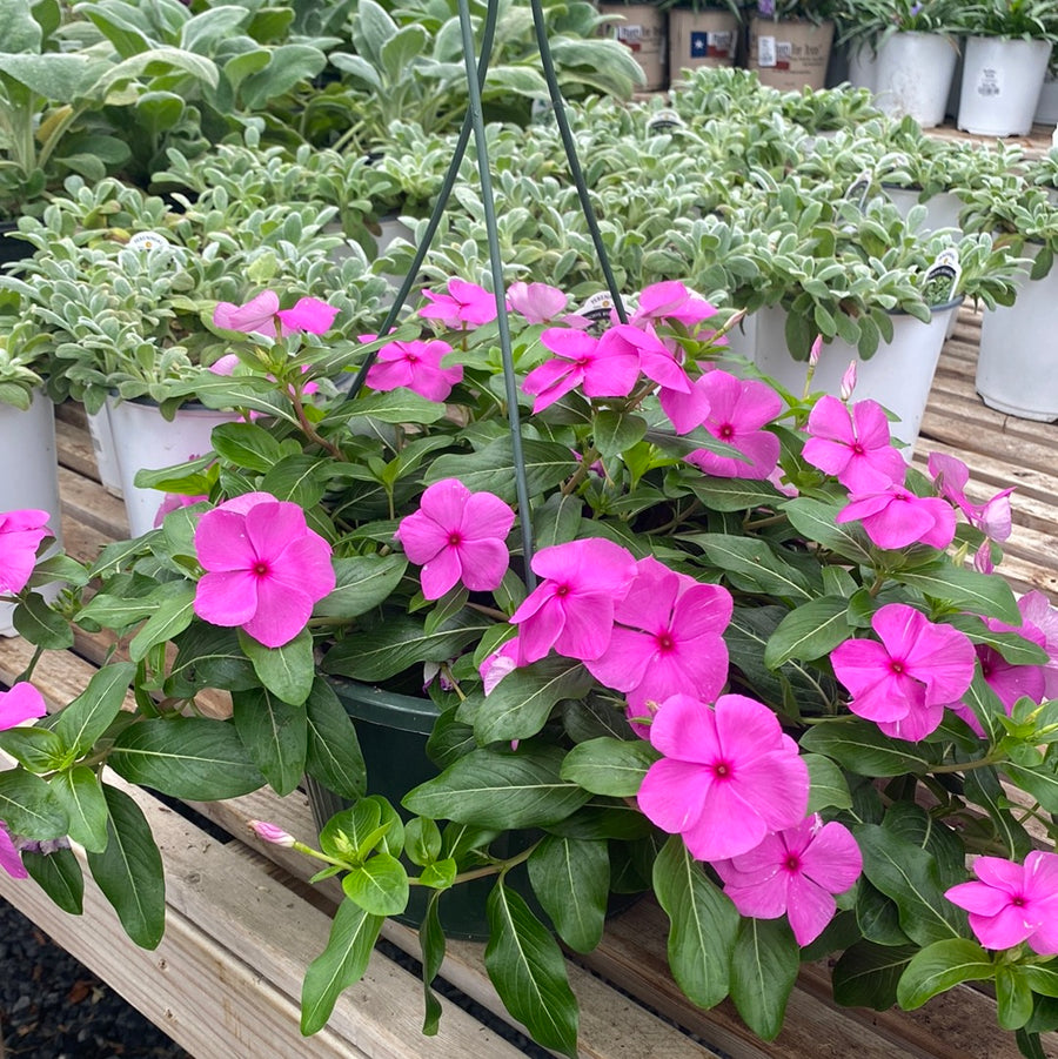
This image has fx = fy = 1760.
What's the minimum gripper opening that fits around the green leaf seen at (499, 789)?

28mm

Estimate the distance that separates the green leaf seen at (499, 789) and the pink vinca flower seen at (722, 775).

95mm

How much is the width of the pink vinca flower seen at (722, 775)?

50mm

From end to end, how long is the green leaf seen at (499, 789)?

65mm

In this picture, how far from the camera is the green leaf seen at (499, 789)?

634mm

